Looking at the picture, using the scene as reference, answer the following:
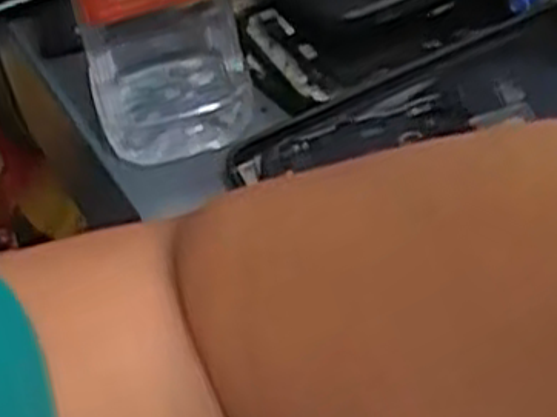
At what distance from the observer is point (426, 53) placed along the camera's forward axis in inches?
16.21

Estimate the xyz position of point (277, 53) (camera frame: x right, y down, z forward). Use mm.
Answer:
(0, -62, 427)

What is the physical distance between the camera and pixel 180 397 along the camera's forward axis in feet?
0.74

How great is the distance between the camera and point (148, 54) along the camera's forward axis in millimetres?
437

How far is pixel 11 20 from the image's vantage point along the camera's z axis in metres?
0.51

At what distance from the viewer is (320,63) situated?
1.353 ft

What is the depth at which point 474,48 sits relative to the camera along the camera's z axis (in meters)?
0.41

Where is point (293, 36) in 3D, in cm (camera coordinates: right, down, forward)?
(0.6, -6.9, 43.0)

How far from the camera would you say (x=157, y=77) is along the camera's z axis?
1.421ft

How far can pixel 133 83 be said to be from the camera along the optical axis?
436 millimetres

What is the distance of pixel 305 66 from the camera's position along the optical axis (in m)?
0.42
